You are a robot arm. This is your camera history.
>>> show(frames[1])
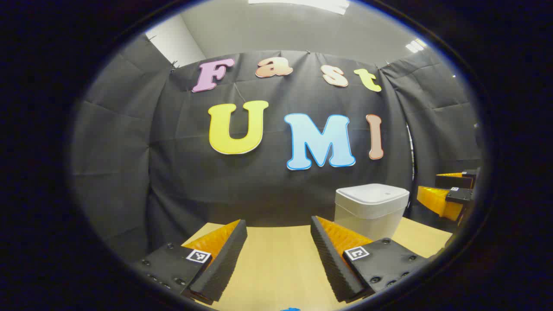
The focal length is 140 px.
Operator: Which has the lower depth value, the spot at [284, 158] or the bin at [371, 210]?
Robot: bin at [371, 210]
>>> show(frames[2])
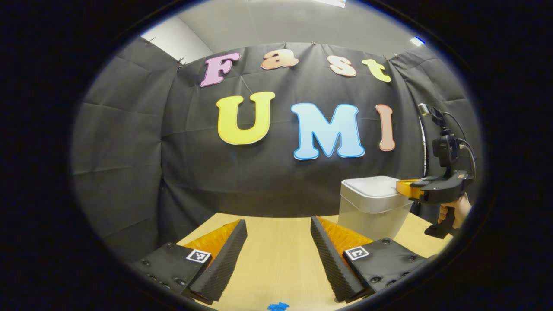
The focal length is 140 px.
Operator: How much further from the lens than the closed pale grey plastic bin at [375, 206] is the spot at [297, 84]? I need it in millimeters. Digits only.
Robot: 434
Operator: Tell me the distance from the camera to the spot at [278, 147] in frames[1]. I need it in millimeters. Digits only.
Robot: 740
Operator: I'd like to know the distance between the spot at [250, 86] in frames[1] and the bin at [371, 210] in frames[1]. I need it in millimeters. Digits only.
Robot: 918
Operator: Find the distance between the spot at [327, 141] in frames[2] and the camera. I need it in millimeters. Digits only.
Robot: 703
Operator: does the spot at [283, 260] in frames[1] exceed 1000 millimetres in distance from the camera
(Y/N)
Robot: N
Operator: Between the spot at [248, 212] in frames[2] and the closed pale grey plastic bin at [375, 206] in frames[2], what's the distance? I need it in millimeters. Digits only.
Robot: 689
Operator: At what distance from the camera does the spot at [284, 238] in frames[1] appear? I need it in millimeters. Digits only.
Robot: 602
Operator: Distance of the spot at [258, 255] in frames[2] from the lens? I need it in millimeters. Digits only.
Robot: 418
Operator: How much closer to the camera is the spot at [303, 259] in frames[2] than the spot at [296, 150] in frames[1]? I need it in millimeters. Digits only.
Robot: 356
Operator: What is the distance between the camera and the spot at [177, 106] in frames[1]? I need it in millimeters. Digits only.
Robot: 728
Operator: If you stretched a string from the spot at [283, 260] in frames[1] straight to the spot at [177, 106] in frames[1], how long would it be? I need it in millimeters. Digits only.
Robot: 1183
